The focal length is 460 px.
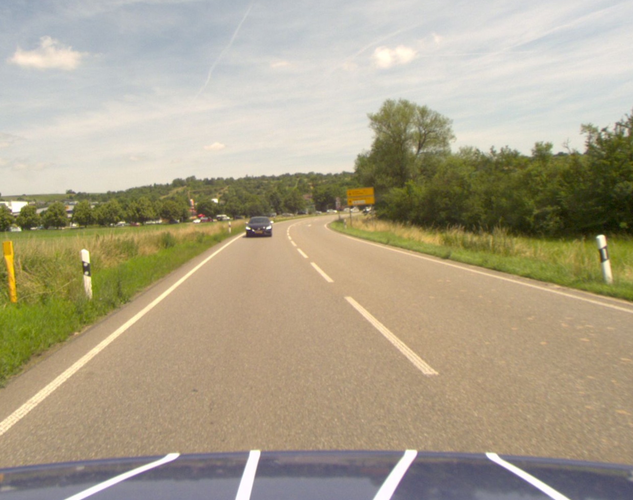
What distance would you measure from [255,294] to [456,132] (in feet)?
181

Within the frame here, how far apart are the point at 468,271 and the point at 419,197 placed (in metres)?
30.5

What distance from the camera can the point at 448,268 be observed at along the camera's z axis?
13.3 metres

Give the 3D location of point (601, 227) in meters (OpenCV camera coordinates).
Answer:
(14.84, -1.27, 26.87)

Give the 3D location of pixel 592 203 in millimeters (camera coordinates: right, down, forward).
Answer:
(14356, -2533, 26746)

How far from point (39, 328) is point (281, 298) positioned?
4.38 m

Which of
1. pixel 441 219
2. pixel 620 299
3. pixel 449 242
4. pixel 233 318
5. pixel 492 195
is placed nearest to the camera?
pixel 233 318

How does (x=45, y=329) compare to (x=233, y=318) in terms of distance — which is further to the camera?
(x=233, y=318)

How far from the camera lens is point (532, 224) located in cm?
3157

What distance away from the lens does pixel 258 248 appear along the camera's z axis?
71.9ft

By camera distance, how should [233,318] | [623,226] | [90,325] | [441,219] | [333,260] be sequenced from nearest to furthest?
1. [90,325]
2. [233,318]
3. [333,260]
4. [623,226]
5. [441,219]

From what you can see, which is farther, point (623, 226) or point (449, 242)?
point (623, 226)

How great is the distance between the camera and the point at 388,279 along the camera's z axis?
11.4 m

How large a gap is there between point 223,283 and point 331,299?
329cm

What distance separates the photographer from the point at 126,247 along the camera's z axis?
15.3 m

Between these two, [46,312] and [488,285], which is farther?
[488,285]

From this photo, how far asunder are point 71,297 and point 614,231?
27847mm

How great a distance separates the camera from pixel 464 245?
17.6 m

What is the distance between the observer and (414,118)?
63013 millimetres

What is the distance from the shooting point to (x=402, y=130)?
5720 cm

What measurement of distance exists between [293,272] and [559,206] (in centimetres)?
2431

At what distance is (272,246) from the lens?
75.3 ft

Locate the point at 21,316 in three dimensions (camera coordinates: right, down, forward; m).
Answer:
(-4.39, 0.99, 6.35)
